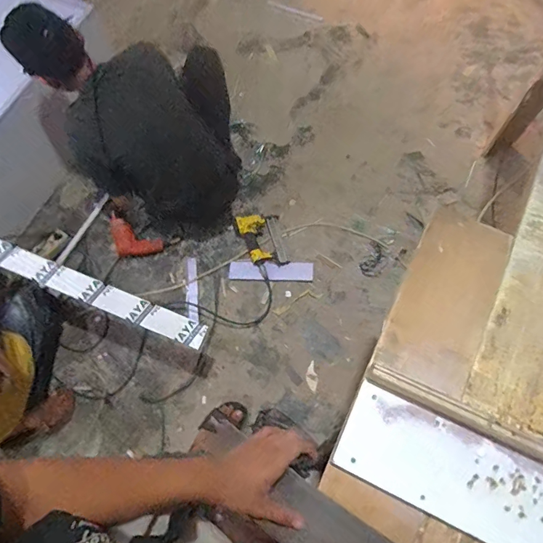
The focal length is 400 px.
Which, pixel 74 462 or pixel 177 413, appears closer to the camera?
pixel 74 462

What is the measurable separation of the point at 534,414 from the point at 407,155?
1.206m

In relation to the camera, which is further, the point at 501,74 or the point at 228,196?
the point at 501,74

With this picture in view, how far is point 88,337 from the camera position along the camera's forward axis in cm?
142.9

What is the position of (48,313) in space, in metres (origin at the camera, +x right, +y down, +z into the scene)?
(-0.770, 0.146, 1.393)

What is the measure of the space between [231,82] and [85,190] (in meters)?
0.780

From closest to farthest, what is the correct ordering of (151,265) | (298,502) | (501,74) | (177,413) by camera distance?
(298,502) → (177,413) → (151,265) → (501,74)

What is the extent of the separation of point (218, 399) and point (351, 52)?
5.187 ft

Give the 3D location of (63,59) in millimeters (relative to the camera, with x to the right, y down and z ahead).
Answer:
(-567, -577, 1098)

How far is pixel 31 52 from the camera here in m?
1.072

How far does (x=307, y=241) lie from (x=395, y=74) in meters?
0.863

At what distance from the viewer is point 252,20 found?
74.02 inches

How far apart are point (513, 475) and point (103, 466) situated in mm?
521

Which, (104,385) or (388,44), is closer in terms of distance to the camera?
(104,385)

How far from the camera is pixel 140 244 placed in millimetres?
1527

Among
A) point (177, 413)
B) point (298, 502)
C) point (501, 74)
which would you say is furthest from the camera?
point (501, 74)

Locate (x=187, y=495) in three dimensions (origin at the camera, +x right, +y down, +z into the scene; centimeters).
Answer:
(-10.2, 27.3, 49.0)

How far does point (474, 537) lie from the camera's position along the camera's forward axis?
515mm

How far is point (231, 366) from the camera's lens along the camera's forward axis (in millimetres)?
1397

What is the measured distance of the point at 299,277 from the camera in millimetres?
1453

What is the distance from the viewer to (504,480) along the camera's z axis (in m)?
0.537

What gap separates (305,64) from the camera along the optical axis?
1.781m

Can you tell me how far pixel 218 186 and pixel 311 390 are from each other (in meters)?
0.822
